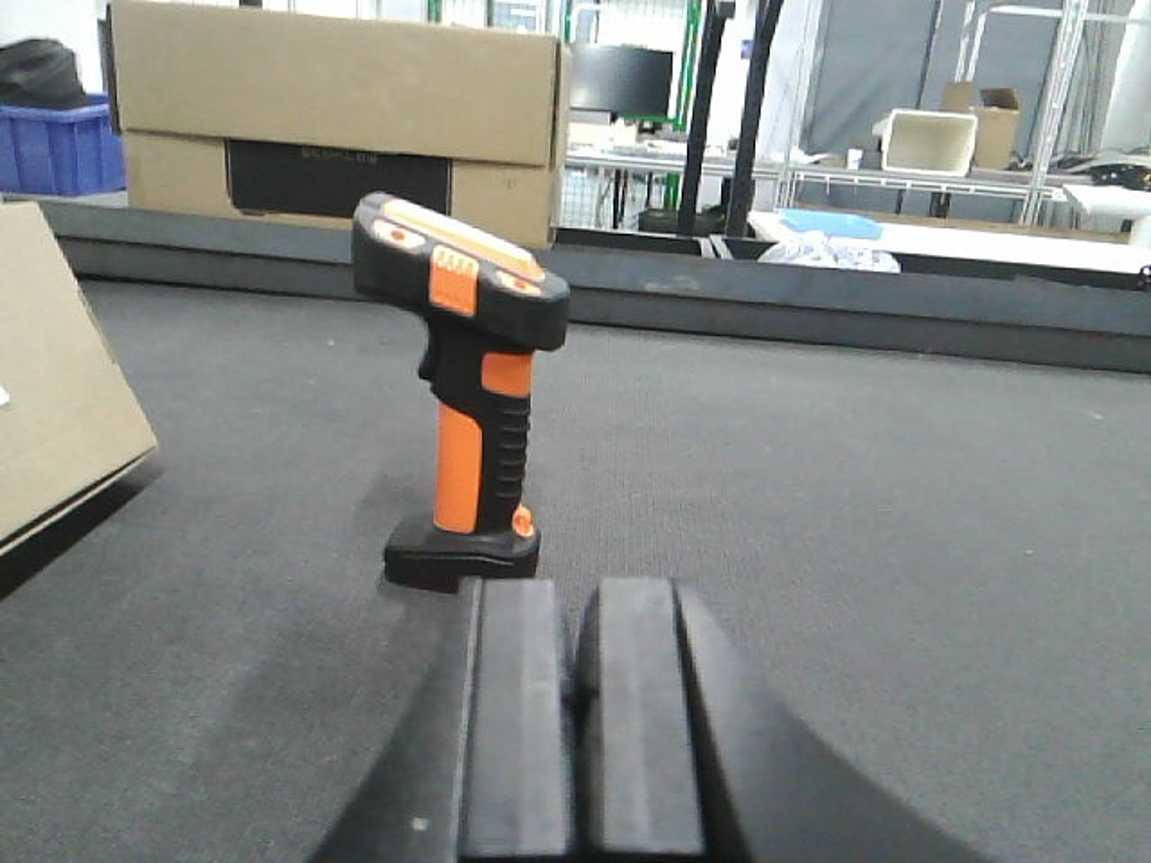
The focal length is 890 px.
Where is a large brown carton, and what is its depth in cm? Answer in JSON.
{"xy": [333, 106], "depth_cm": 94.8}
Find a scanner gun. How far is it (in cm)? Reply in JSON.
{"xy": [466, 398], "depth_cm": 42.1}
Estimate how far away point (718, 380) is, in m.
0.81
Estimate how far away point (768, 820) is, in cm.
6.8
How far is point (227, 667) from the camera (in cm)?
36.7
